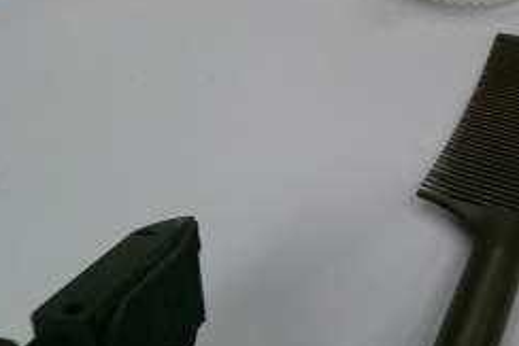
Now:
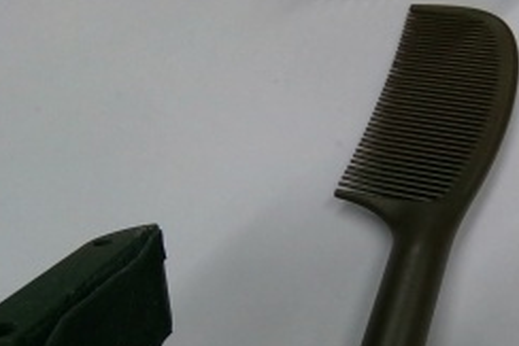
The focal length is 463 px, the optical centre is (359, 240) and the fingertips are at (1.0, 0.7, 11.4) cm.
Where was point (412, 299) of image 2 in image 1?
[492, 297]
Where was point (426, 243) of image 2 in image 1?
[507, 247]
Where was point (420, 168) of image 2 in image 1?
[501, 180]
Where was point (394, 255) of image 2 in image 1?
[474, 256]
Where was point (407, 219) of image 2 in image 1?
[488, 225]
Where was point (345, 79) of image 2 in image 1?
[431, 91]
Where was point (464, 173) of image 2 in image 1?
out of view
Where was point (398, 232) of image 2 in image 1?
[479, 236]
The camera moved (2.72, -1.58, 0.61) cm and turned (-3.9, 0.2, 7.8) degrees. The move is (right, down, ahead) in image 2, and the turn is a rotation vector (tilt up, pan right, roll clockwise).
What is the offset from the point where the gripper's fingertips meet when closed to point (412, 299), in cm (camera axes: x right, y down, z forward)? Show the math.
Match in image 1: (492, 297)
Lens distortion: small
Corrected for the turn = (492, 297) rotated by (3.9, -0.2, -7.8) degrees = (494, 247)
Disparity in x = 494 − 412 = 82 px
Pixels from centre = 494 − 359 = 135 px
Depth = (focal length × move right − pixels from centre × move ahead) / disparity = (463 × 2.72 − 135 × 0.61) / 82 = (1259.36 − 82.35) / 82 = 1177.01 / 82 = 14.4 cm
Right of the camera = (x − centre x) × depth / focal length = (412 − 359) × 14.4 / 463 = 1.6 cm
Down from the camera = (y − centre y) × depth / focal length = (299 − 240) × 14.4 / 463 = 1.8 cm
From the fingertips = (right, down, depth) − fingertips = (1.6, 1.8, 14.4) − (1.0, 0.7, 11.4) = (0.6, 1.1, 3.0) cm
If I closed now, would that point be between the fingertips? no
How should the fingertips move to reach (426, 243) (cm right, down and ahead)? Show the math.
Match in image 1: (507, 247)
Lens distortion: small
Corrected for the turn = (507, 247) rotated by (3.9, -0.2, -7.8) degrees = (503, 195)
Disparity in x = 503 − 426 = 77 px
Pixels from centre = 503 − 359 = 144 px
Depth = (focal length × move right − pixels from centre × move ahead) / disparity = (463 × 2.72 − 144 × 0.61) / 77 = (1259.36 − 87.84) / 77 = 1171.52 / 77 = 15.2 cm
Right of the camera = (x − centre x) × depth / focal length = (426 − 359) × 15.2 / 463 = 2.2 cm
Down from the camera = (y − centre y) × depth / focal length = (243 − 240) × 15.2 / 463 = 0.1 cm
From the fingertips = (right, down, depth) − fingertips = (2.2, 0.1, 15.2) − (1.0, 0.7, 11.4) = (1.2, -0.6, 3.8) cm
If I closed now, would that point be between the fingertips? no
